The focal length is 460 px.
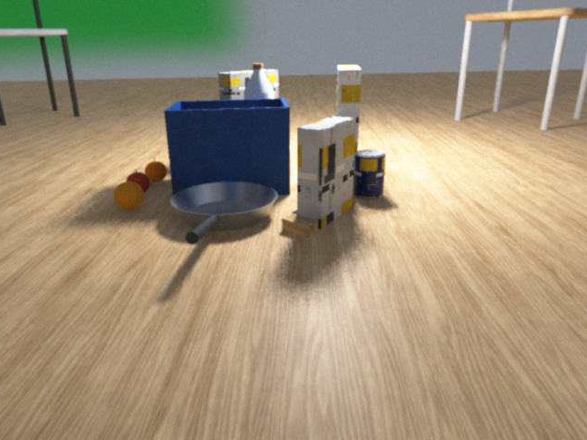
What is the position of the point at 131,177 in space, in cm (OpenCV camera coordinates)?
(-41.8, -11.1, 117.5)

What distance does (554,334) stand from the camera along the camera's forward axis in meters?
0.630

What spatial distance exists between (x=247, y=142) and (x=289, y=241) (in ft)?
1.108

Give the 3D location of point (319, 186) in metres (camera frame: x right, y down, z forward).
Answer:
(0.052, -0.068, 0.938)

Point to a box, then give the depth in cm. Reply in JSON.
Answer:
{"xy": [326, 169], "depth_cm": 93.8}

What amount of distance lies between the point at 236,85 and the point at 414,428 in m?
1.108

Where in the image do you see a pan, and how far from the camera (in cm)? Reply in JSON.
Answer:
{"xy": [222, 203], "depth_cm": 111.5}

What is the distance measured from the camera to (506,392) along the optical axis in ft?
1.724

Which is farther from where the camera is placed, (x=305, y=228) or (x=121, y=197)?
(x=121, y=197)

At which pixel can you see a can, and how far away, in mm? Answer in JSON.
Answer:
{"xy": [369, 173], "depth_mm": 1126}

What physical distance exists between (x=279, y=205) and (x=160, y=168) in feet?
1.317

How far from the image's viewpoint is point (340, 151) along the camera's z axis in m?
0.988

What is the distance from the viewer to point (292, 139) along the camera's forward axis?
1859mm

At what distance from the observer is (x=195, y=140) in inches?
44.16

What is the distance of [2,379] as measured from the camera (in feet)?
1.753

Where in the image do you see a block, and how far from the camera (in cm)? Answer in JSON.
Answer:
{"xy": [299, 225], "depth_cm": 93.1}

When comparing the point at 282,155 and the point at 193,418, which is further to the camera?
the point at 282,155

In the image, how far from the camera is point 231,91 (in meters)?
1.349

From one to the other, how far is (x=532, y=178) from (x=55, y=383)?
1.257 metres

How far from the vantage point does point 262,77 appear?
4.338 feet

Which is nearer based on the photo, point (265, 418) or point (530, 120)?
point (265, 418)
